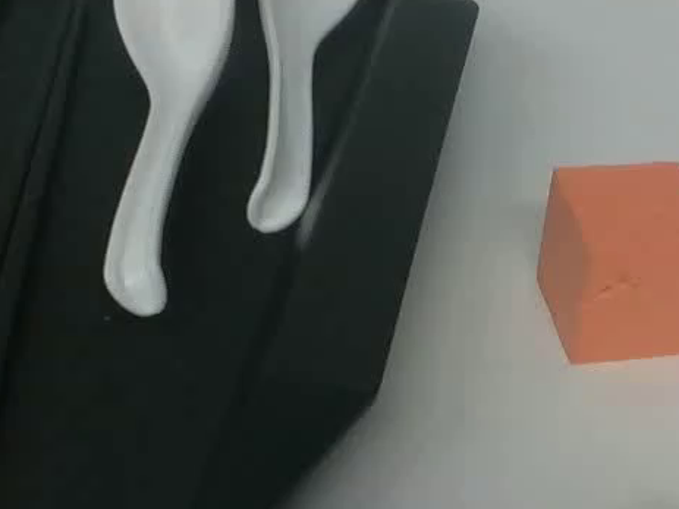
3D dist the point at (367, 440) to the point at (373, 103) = 9.8 cm
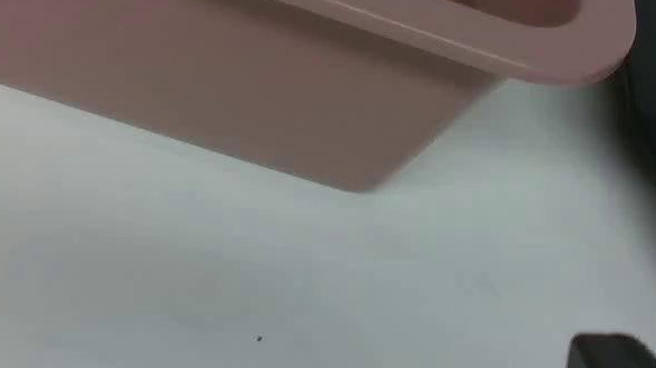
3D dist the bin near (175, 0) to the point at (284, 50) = 2.8 cm
